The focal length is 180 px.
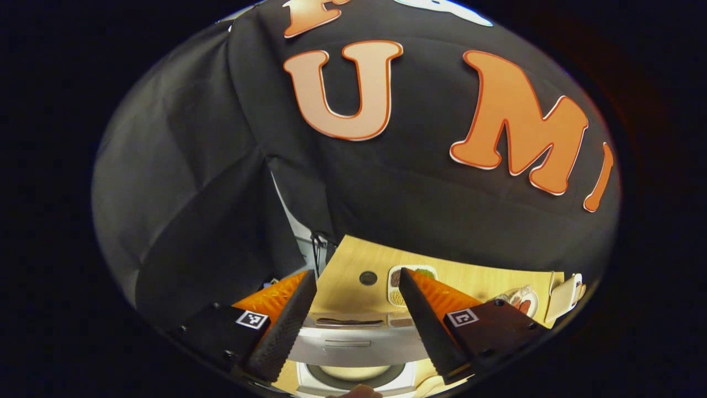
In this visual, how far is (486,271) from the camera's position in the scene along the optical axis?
1.493ft

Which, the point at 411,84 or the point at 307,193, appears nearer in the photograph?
the point at 411,84

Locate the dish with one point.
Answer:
(395, 281)

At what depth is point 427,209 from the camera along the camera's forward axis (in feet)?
1.548

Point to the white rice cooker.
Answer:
[353,348]

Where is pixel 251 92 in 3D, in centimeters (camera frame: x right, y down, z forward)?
(-37.2, -44.9, 44.3)

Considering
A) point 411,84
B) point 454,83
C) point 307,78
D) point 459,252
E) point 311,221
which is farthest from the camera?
point 311,221

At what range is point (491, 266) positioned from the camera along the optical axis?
1.629 ft

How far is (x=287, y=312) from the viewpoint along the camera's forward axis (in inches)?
3.10

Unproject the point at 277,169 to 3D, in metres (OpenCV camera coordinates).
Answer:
(-0.326, -0.154, 0.699)

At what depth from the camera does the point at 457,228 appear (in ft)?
1.492

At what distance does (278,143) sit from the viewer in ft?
1.983

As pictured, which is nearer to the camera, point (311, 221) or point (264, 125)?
point (264, 125)

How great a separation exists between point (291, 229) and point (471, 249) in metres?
0.964

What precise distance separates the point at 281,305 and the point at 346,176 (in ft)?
1.620

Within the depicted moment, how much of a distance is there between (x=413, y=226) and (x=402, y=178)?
0.655 ft

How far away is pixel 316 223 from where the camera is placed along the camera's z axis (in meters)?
0.945

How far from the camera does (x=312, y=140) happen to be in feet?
1.765

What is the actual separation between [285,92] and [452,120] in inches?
19.99

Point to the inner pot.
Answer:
[353, 373]
